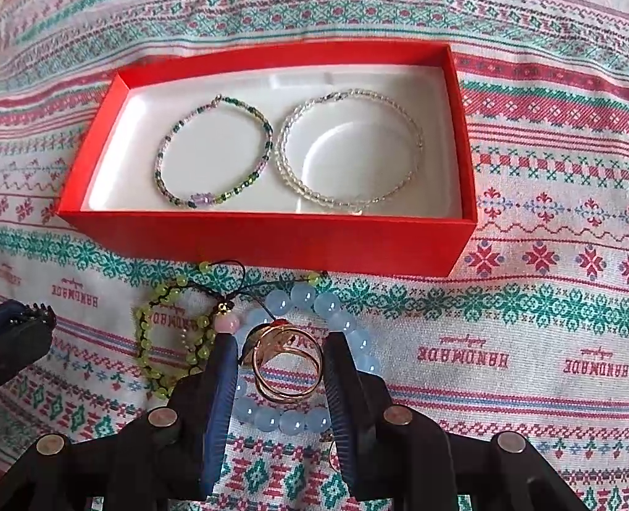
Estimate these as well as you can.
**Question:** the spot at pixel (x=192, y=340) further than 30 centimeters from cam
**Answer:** No.

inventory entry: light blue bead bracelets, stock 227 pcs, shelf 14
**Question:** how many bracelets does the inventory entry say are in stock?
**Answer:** 227 pcs

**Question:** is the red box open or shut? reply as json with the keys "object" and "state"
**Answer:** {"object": "red box", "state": "open"}

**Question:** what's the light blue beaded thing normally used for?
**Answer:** worn on the wrist as jewelry

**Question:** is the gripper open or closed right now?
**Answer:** it's partly open, with gold-coloured rings between its jaws.

